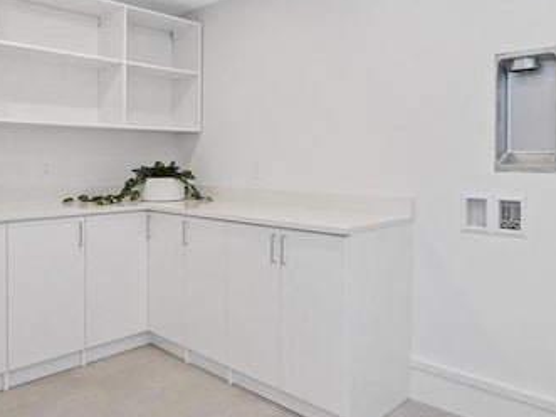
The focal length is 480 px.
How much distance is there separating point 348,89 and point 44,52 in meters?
1.84

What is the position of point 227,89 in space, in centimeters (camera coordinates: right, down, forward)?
(-35, -86, 343)

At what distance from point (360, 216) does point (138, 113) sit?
80.3 inches

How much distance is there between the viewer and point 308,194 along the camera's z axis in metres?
2.91

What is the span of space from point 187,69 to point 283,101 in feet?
3.38

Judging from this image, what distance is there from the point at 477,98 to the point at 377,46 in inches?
25.2

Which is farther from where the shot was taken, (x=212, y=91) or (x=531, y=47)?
(x=212, y=91)

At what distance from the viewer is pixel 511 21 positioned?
2.02 meters

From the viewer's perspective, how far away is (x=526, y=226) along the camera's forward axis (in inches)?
81.0

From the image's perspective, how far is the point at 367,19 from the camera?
2534mm

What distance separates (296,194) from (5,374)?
1.80 m

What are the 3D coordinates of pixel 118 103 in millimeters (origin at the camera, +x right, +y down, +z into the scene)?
(-1068, -722, 3298)

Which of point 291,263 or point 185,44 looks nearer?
point 291,263

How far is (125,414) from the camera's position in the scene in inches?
96.1

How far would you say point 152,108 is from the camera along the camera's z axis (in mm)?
3754

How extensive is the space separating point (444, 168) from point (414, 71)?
0.52 m

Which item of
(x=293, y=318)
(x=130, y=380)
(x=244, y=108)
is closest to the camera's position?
(x=293, y=318)

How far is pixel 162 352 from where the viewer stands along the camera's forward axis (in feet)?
10.5

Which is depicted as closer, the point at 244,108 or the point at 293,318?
the point at 293,318

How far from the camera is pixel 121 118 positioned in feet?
10.7

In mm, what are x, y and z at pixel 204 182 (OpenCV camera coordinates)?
(-544, -211, 3692)

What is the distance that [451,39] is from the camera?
2.22 meters

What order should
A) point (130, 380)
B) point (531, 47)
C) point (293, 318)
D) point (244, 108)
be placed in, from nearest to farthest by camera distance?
point (531, 47)
point (293, 318)
point (130, 380)
point (244, 108)
